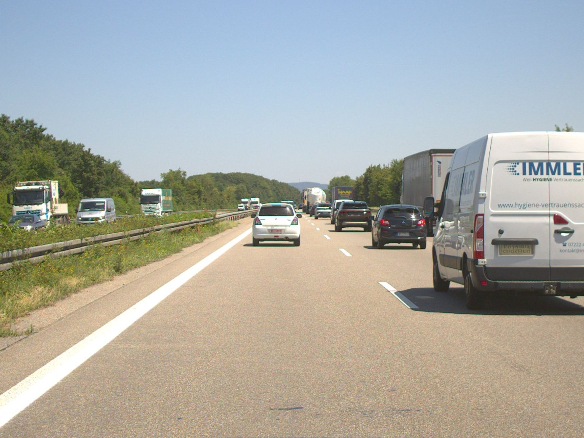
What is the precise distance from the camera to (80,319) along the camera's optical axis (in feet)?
50.6

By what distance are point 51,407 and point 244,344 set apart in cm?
417

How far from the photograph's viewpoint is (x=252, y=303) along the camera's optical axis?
1786cm

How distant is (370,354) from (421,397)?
2.39 m

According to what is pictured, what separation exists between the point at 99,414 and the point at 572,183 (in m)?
8.63

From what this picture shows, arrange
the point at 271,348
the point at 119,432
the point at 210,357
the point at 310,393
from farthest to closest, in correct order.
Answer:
the point at 271,348
the point at 210,357
the point at 310,393
the point at 119,432

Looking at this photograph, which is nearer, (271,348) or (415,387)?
(415,387)

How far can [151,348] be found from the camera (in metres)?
12.8

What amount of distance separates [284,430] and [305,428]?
135 millimetres

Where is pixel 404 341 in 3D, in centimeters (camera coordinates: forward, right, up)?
(1329, 119, -129)

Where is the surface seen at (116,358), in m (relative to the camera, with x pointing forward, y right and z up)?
(11.94, -1.68, -1.32)

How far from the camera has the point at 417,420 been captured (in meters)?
8.56

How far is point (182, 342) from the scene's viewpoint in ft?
43.0

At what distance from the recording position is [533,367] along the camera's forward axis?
444 inches

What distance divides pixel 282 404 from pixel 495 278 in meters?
7.52

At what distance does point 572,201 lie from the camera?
1566 cm

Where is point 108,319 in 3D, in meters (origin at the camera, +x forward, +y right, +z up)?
(15.53, -2.28, -1.24)

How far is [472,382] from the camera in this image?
10.4 metres

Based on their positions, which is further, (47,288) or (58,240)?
(58,240)

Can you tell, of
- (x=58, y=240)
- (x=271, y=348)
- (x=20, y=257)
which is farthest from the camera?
(x=58, y=240)

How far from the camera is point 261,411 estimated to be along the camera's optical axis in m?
8.89

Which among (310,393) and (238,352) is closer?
(310,393)

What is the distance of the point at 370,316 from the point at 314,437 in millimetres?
8304
